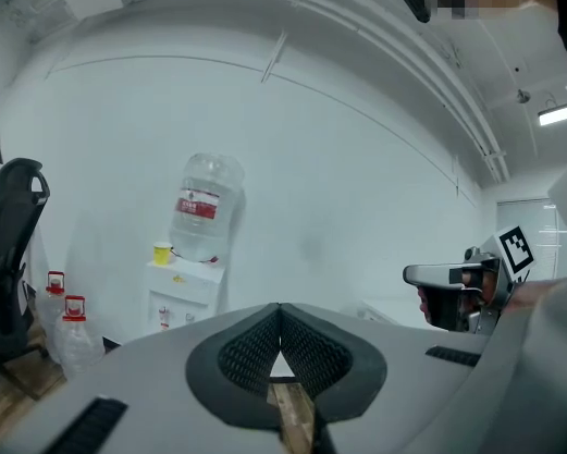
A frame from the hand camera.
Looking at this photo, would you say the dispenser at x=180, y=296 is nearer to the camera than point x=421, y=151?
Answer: Yep.
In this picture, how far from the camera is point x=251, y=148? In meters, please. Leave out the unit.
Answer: 0.88
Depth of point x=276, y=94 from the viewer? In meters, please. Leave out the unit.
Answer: 0.92
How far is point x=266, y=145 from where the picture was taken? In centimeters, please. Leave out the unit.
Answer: 91
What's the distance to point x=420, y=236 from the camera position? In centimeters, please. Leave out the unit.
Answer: 126
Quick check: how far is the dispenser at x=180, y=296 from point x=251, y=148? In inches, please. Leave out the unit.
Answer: 33
